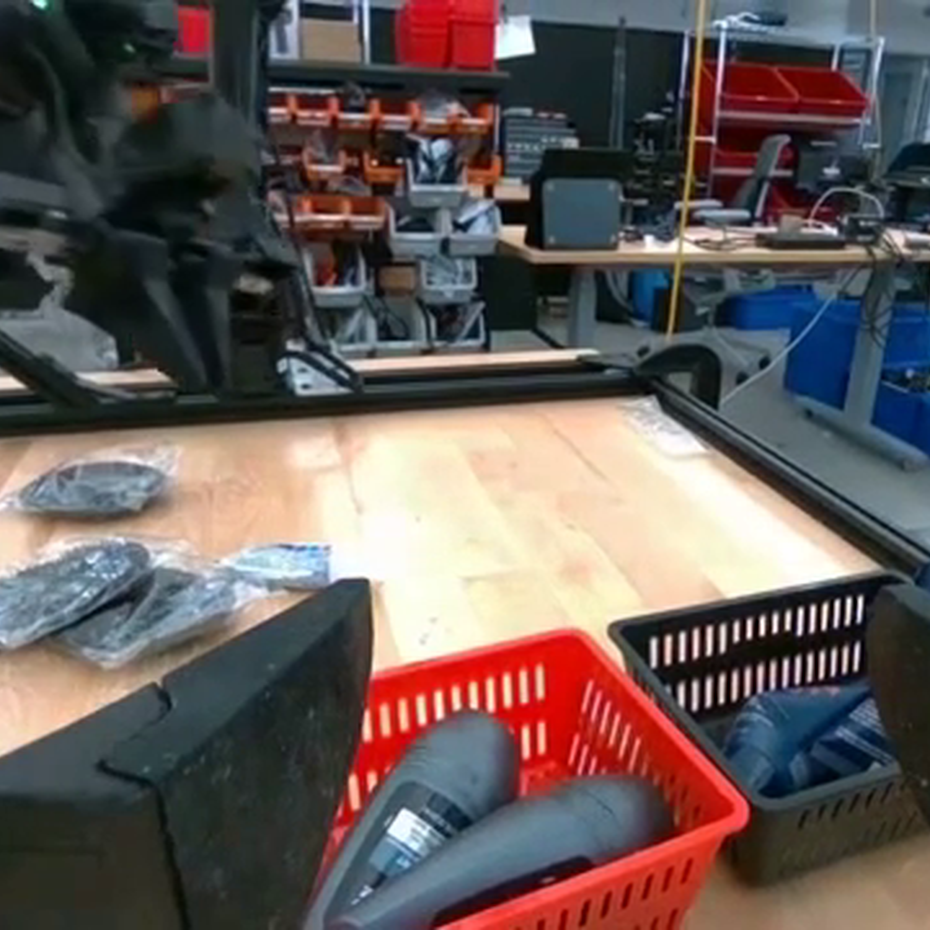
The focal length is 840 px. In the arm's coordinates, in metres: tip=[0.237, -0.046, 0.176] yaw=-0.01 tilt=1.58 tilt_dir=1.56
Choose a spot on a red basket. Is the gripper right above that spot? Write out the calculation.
Red basket: at (590, 727)
Spot straight below the gripper: below the picture
Offset right in the picture ≈ 0.013 m
Offset up in the picture ≈ 0.168 m
Picture right, in the arm's axes = (cos(yaw), sin(yaw)) = (cos(-0.01), sin(-0.01)) = (1.000, -0.010)
Picture up, in the arm's axes = (-sin(yaw), cos(yaw)) = (0.010, 1.000)
Move = offset right · picture right + offset up · picture up = 0.013 · (1.000, -0.010) + 0.168 · (0.010, 1.000) = (0.015, 0.168) m
Goal = tip + move = (0.237, -0.046) + (0.015, 0.168) = (0.252, 0.122) m
Distance to move = √(0.015² + 0.168²) = 0.169 m
Lined up (within 0.02 m)? 0.169 ≥ 0.02, so no
